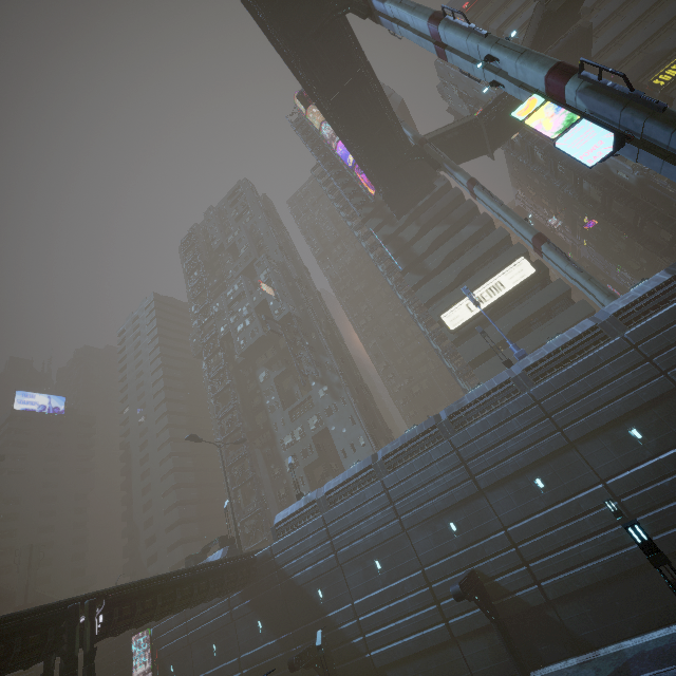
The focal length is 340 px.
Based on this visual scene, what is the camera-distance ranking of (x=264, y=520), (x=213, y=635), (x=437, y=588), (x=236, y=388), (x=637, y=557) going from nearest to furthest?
1. (x=637, y=557)
2. (x=437, y=588)
3. (x=213, y=635)
4. (x=264, y=520)
5. (x=236, y=388)

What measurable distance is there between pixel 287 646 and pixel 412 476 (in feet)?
52.5

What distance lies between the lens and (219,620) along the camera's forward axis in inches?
1153

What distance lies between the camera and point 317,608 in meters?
25.1

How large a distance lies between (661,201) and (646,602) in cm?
3289

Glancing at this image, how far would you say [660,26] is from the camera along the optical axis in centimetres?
3319

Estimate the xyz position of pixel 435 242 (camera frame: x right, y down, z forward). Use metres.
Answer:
(12.43, -12.16, 43.00)

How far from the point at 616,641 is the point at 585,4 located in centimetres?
5896

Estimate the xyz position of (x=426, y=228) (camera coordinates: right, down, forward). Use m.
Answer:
(11.69, -14.49, 44.81)

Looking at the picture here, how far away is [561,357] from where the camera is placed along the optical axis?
2155 cm

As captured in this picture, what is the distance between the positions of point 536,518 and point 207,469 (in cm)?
6410

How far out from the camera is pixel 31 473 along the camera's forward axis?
7062cm

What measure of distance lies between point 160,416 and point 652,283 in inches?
2991

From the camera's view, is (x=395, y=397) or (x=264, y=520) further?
(x=395, y=397)

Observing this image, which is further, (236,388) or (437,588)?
(236,388)

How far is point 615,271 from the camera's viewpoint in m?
46.8

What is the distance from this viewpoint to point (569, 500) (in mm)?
18938

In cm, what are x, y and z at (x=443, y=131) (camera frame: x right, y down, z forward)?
(1197, -2352, 3850)

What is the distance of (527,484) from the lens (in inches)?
802

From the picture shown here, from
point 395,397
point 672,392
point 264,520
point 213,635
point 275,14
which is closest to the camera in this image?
point 672,392

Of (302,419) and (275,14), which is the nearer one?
(275,14)

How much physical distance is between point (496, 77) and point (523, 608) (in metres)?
27.7

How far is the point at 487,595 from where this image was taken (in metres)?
19.4
